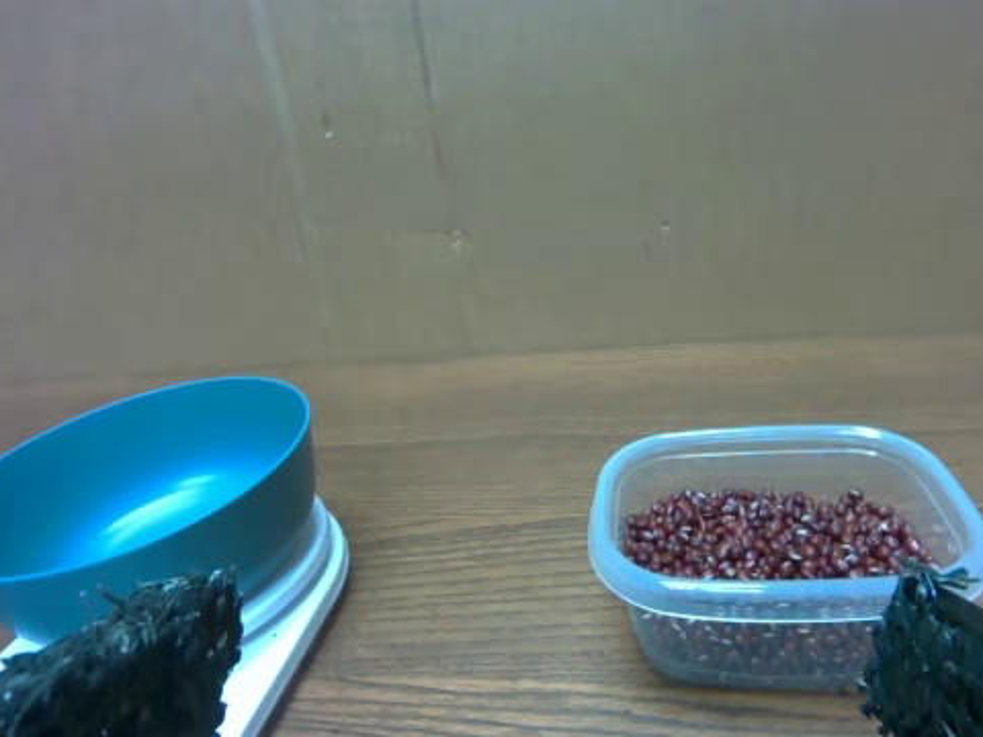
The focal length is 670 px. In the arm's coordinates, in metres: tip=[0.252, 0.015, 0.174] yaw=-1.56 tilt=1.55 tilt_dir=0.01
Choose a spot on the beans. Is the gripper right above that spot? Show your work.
Beans: at (777, 531)
Going straight down, the gripper lands: below the picture
Error right in the picture ≈ 0.085 m
Error up in the picture ≈ 0.182 m
Picture right, in the arm's axes = (cos(yaw), sin(yaw)) = (cos(-1.56), sin(-1.56)) = (0.011, -1.000)
Picture up, in the arm's axes = (-sin(yaw), cos(yaw)) = (1.000, 0.011)
Move = error right × picture right + error up × picture up = 0.085 × (0.011, -1.000) + 0.182 × (1.000, 0.011) = (0.183, -0.083) m
Target = tip + move = (0.252, 0.015) + (0.183, -0.083) = (0.435, -0.068) m
Distance to move = √(0.183² + (-0.083)²) = 0.201 m
Lined up (within 0.02 m)? 0.201 ≥ 0.02, so no
